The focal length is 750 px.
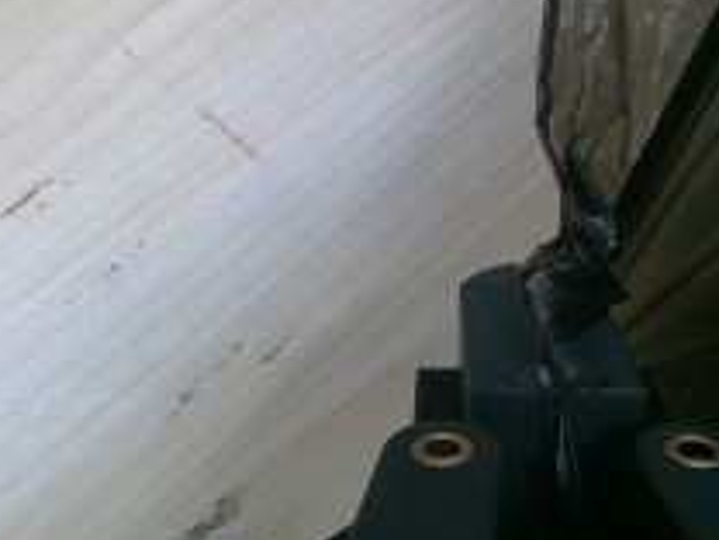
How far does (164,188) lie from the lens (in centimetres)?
18.0

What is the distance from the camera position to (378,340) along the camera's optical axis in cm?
17.1

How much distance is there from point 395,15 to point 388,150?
0.043 m

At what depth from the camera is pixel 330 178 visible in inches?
7.30

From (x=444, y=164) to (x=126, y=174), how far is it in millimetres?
76

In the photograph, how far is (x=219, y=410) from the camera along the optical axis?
0.162m

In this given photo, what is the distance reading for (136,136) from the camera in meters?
0.185

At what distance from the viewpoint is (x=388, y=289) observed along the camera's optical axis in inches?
6.92

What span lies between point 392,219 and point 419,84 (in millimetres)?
41

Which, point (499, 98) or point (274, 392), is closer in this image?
point (274, 392)

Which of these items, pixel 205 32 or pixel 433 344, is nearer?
pixel 433 344

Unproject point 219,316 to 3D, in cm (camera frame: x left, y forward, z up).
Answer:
(3.0, 17.0, -1.0)

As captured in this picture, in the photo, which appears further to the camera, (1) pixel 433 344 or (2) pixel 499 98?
(2) pixel 499 98

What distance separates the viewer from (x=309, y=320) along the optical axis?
0.562ft

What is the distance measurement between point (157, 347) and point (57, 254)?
0.101ft

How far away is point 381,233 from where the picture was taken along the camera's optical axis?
0.594 feet

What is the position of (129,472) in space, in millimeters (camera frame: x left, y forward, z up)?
(45, 156, -41)

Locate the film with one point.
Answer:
(579, 250)
